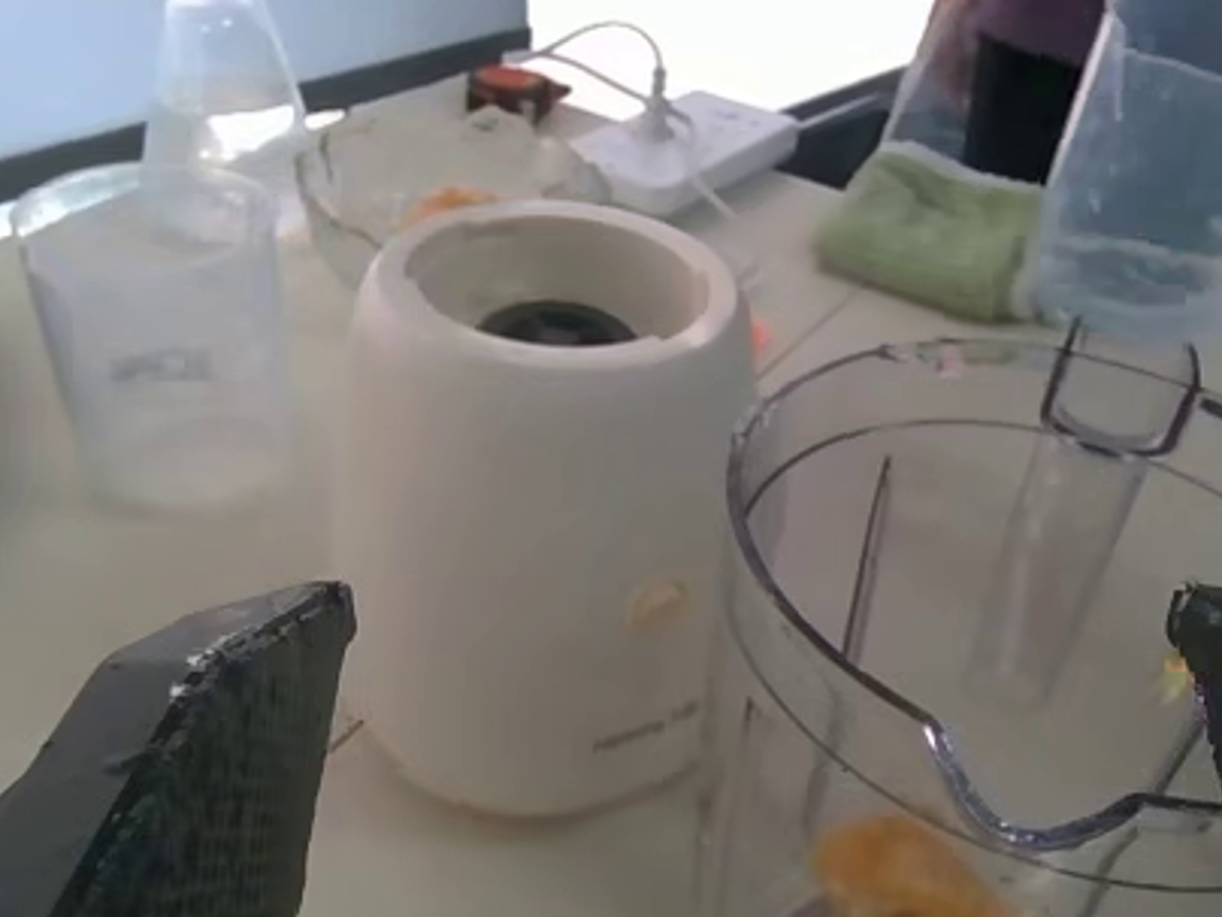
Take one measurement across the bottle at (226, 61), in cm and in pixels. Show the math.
Real size ≈ 6.4 cm
Edge pixels: (162, 59), (288, 64)
Size in the image = √((288 − 162)² + (64 − 59)²) = 126 px
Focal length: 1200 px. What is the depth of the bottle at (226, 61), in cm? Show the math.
Distance from the camera = focal length × real size / size in the image = 1200 × 6.4 / 126 = 61.0 cm
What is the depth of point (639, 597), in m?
0.328
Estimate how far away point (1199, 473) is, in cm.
25.2
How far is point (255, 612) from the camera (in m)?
0.088
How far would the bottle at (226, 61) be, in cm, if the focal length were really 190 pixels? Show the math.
Distance from the camera = focal length × real size / size in the image = 190 × 6.4 / 126 = 9.7 cm
